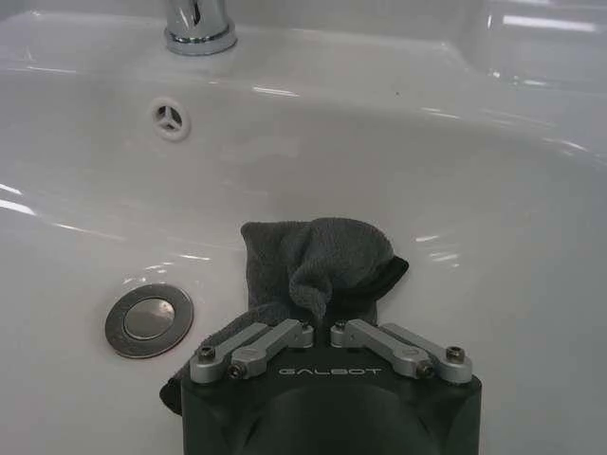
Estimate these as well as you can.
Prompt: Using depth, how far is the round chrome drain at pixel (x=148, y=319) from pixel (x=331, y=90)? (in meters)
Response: 0.193

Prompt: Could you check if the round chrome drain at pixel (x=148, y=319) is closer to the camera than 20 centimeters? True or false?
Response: false

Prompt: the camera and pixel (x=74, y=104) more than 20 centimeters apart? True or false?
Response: true

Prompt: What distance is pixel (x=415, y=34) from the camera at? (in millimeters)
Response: 260

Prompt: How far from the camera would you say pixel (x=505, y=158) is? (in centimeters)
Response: 20.1

